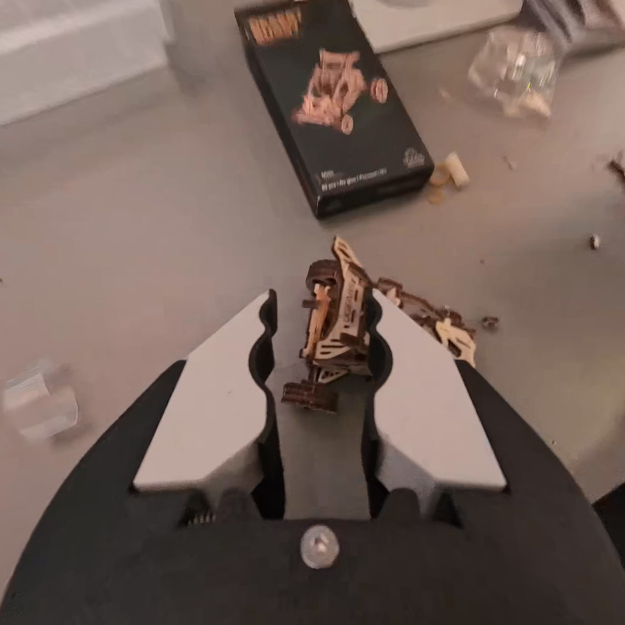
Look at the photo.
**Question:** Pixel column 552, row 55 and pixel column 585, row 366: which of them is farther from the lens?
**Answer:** Pixel column 552, row 55.

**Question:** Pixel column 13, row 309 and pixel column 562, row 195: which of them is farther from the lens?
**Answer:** Pixel column 562, row 195.

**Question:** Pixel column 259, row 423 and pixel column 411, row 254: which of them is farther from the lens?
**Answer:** Pixel column 411, row 254.

